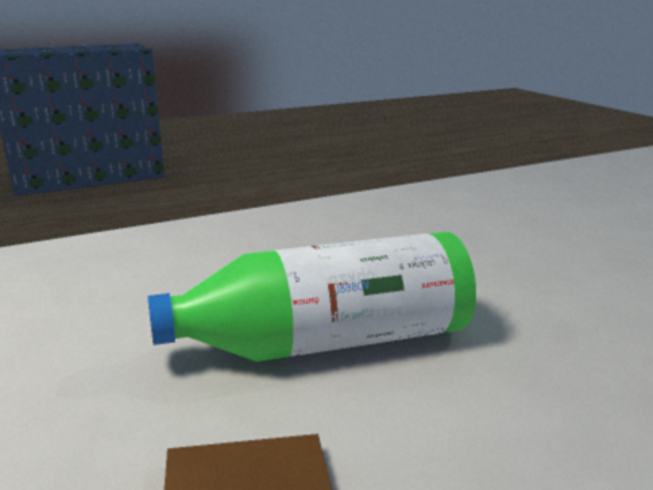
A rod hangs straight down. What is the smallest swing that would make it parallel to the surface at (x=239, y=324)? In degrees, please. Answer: 9 deg
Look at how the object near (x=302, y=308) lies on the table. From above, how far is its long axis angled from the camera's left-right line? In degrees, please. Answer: 18 deg
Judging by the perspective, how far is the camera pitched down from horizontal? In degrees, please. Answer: 23 deg
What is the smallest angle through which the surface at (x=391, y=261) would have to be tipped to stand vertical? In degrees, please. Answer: 60 deg
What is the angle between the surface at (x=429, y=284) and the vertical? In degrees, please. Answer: 29 deg
